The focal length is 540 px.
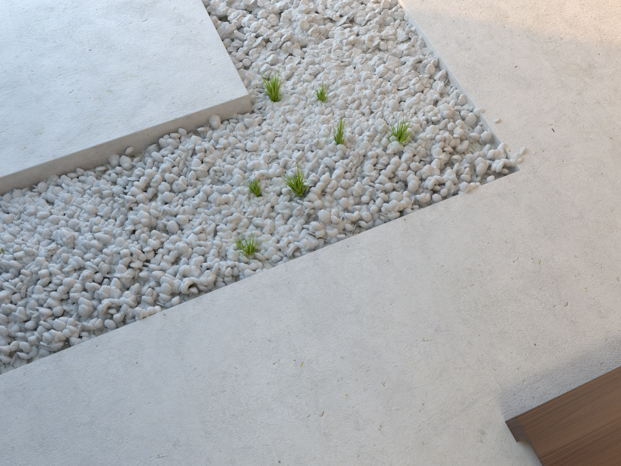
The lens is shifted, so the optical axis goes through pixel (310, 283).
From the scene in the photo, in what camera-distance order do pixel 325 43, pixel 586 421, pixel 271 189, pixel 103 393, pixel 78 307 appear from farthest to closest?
1. pixel 325 43
2. pixel 271 189
3. pixel 78 307
4. pixel 103 393
5. pixel 586 421

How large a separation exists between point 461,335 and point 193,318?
900 mm

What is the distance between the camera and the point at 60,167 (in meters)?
2.03

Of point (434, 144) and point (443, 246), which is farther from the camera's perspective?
point (434, 144)

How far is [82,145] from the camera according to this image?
2002mm

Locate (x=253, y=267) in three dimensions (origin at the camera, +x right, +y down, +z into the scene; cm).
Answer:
(-20, -6, 190)

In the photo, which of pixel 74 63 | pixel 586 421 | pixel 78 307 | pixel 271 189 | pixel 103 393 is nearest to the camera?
pixel 586 421

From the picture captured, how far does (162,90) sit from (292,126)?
0.53m

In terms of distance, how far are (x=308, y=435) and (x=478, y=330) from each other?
662mm

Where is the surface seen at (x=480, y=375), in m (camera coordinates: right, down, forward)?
(0.55, 0.30, 1.73)

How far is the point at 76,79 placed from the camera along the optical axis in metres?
2.13

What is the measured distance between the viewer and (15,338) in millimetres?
1825

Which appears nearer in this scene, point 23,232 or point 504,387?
point 504,387

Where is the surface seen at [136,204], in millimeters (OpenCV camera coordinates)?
(-648, -293, 1990)

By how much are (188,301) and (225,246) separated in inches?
9.9

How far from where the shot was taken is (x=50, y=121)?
205 cm

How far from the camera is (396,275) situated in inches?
73.5

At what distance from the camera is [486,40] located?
2.30 metres

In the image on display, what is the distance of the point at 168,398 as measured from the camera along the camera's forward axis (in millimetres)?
1695

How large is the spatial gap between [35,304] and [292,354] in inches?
35.0

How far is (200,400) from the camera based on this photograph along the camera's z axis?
5.56 ft

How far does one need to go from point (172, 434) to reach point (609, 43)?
92.9 inches

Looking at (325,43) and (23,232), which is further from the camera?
(325,43)
